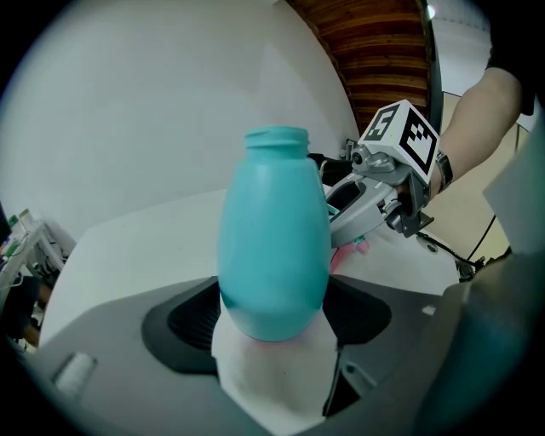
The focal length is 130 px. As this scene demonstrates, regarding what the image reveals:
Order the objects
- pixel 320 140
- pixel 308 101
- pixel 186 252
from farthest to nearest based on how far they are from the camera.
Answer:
pixel 320 140 → pixel 308 101 → pixel 186 252

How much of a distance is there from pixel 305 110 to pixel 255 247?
5.501ft

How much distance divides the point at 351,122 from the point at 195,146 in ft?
8.235

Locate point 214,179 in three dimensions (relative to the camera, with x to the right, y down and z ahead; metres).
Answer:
(-0.484, -0.304, 0.984)

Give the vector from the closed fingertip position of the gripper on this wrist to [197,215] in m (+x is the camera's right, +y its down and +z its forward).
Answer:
(-0.176, -0.055, 0.151)

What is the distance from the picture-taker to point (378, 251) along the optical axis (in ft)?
0.608

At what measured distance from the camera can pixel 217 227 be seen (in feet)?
0.754

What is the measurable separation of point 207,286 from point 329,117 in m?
2.138

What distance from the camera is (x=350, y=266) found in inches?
6.32

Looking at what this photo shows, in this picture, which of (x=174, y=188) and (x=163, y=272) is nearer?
(x=163, y=272)

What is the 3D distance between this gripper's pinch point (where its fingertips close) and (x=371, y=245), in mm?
194

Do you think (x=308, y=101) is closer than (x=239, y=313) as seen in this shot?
No

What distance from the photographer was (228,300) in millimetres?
64

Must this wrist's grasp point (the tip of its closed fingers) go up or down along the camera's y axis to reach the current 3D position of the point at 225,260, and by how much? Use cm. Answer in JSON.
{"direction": "up", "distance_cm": 3.1}

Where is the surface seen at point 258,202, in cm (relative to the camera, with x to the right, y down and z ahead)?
(-0.6, -0.6, 5.3)

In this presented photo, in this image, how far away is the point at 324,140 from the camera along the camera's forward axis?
5.124 feet

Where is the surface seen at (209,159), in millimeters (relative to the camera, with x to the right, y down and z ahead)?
(-490, -439, 894)

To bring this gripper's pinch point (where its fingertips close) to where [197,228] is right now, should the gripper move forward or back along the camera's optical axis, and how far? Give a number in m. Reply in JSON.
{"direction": "forward", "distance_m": 0.112}

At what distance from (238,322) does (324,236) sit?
0.074 m

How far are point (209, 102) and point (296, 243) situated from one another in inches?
45.01

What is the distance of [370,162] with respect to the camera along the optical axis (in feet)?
0.418

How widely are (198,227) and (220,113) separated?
0.991 m

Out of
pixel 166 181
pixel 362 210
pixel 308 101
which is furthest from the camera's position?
pixel 308 101

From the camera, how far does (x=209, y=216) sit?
259mm

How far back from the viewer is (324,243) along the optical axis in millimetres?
61

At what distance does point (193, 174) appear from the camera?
0.871 metres

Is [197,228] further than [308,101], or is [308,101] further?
[308,101]
